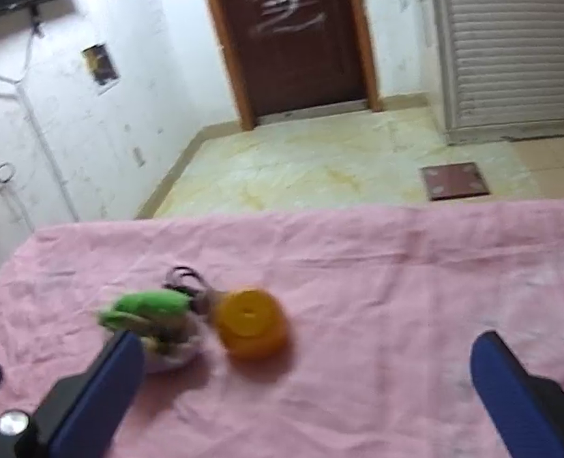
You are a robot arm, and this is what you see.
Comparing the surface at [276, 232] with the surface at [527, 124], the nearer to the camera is the surface at [276, 232].
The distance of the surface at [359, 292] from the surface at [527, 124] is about 2.00 m.
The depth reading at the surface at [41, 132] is 1.31 m.
